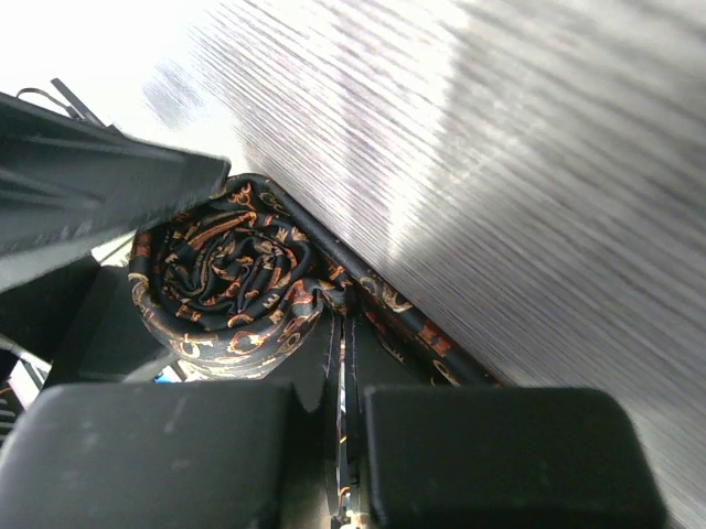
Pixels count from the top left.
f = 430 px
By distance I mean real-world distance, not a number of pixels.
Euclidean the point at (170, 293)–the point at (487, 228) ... 10 cm
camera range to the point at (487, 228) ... 6 cm
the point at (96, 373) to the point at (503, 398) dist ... 18 cm
